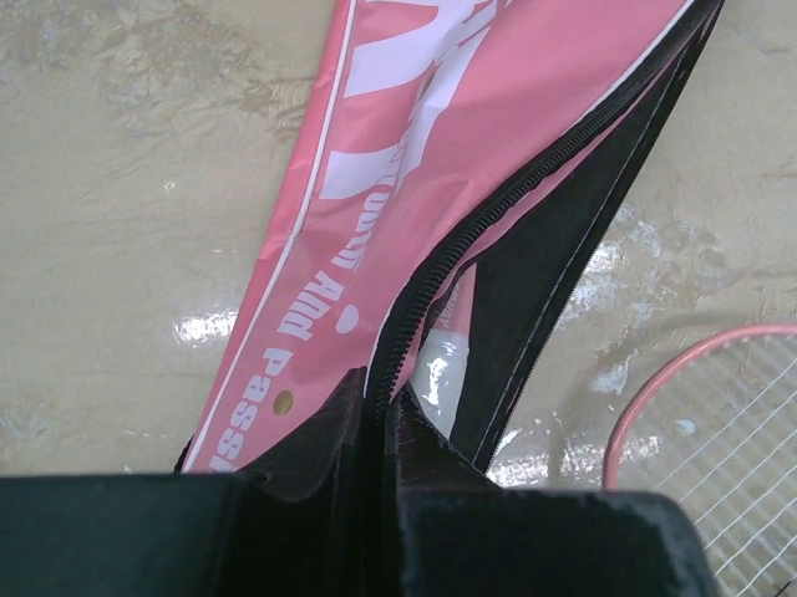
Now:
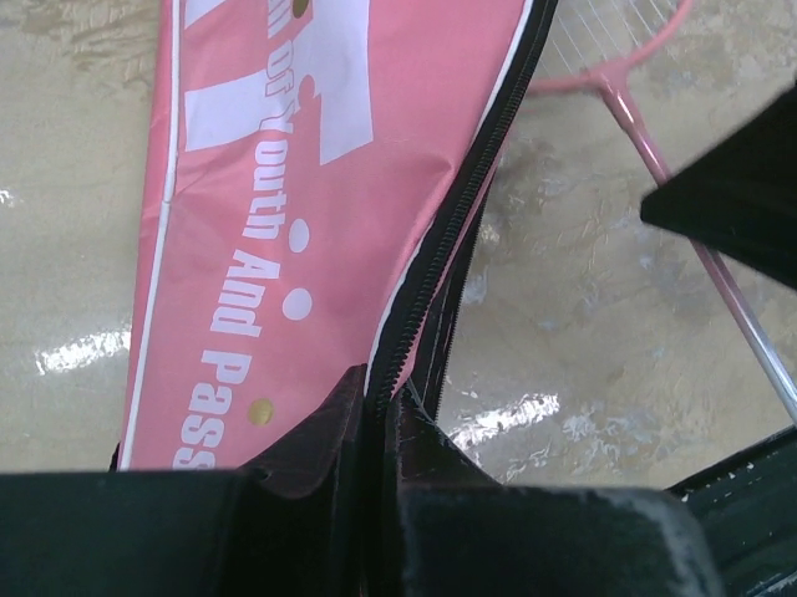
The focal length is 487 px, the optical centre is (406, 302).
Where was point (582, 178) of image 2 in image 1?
[745, 274]
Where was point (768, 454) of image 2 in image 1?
out of view
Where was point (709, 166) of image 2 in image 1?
moved
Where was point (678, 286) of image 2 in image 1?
out of view
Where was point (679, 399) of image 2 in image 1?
out of view
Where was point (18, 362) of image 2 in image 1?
[207, 394]
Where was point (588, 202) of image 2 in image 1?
[749, 299]
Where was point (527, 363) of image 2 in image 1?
[661, 461]
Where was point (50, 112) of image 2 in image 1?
[252, 179]
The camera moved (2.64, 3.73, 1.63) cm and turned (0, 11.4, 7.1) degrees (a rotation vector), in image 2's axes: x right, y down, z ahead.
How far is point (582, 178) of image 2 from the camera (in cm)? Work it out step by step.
Match in image 1: (745, 274)
Lens distortion: small
Without the rotation = (745, 274) rotated by (0, -11.4, -7.1) degrees = (612, 245)
Shift in y = 245 − 178 = 67 px
Pixels from centre = 245 − 302 = -57 px
Depth = (focal length × move down − pixels from centre × move ahead) / shift = (487 × 3.73 − (-57) × 1.63) / 67 = (1816.51 − (-92.91)) / 67 = 1909.42 / 67 = 28.5 cm
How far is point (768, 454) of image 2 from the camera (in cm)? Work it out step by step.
Match in image 1: out of view, so can't triangulate
Depth by eye ≈ 28.2 cm
